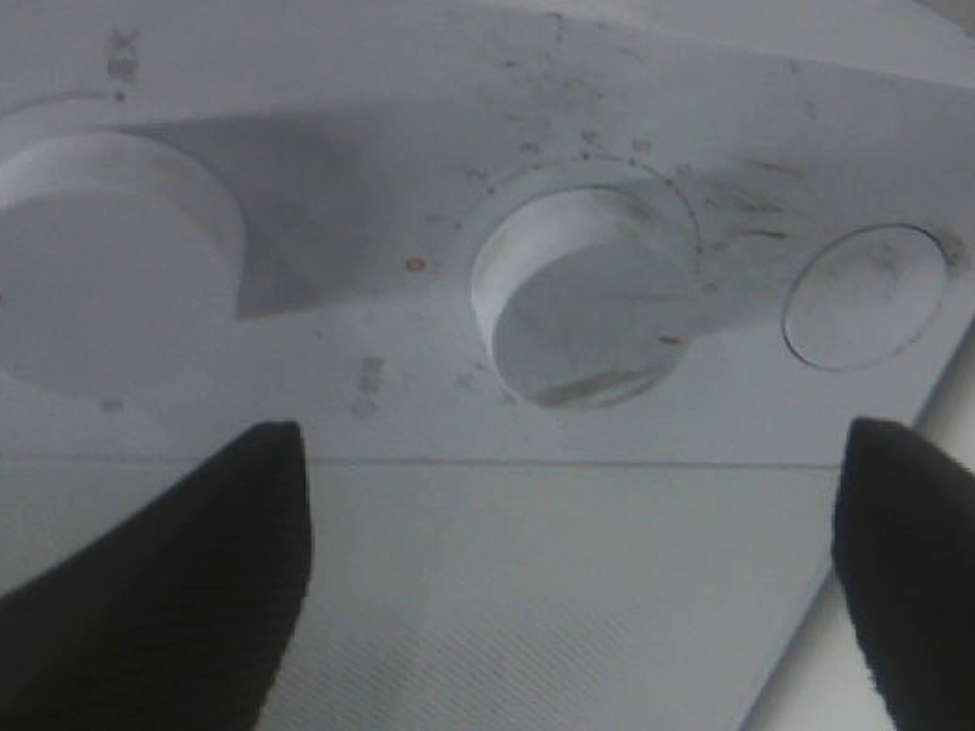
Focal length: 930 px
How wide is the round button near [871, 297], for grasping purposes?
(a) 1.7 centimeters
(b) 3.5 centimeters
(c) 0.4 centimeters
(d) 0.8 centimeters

(b) 3.5 centimeters

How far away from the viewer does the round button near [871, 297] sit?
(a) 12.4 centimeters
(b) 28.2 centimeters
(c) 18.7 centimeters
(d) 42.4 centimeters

(c) 18.7 centimeters

